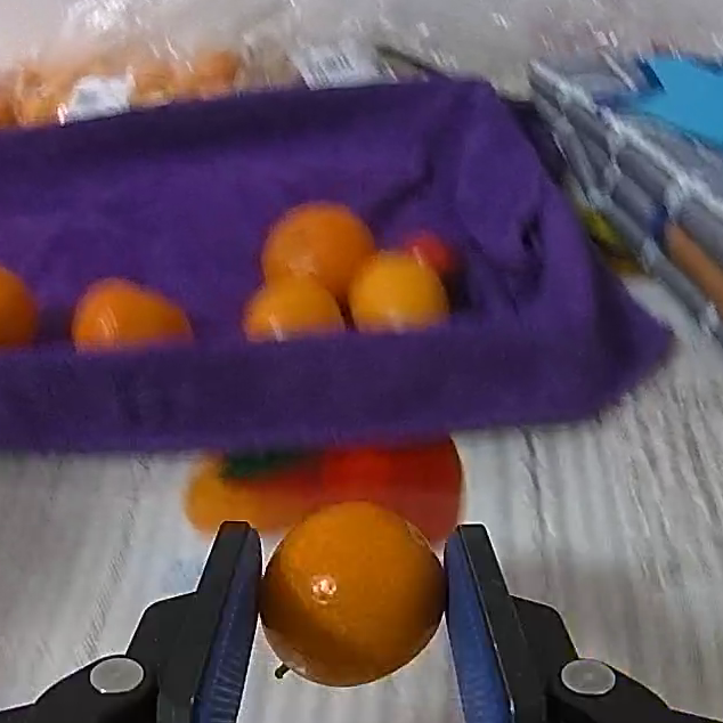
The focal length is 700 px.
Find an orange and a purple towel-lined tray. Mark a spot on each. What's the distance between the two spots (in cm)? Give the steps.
Orange: at (354, 590), depth ≈ 10.6 cm
Purple towel-lined tray: at (170, 198), depth ≈ 34.0 cm
Difference across the image ≈ 15.0 cm
Depth difference = 34.0 - 10.6 = 23.4 cm
Total distance = sqrt(difference across the image^2 + depth difference^2) = sqrt(15.0^2 + 23.4^2) = 27.8 cm
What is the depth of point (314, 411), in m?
0.210
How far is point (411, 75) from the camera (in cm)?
36.9
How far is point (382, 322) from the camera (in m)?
0.217
